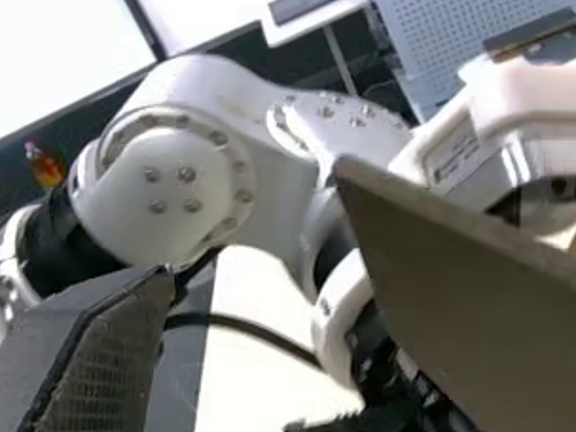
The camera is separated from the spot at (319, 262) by 23.2cm.
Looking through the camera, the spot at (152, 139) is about 24.3cm away.
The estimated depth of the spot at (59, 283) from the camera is 28.5cm.
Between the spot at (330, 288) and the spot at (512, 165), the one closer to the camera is the spot at (512, 165).
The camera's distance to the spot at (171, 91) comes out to 24.6cm.
